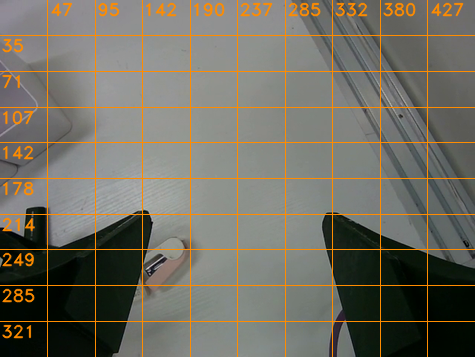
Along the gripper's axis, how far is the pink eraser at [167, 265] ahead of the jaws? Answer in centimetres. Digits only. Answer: 6.5
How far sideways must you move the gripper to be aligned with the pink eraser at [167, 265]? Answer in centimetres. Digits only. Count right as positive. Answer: -8.0
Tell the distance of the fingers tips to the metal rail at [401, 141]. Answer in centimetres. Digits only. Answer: 34.9
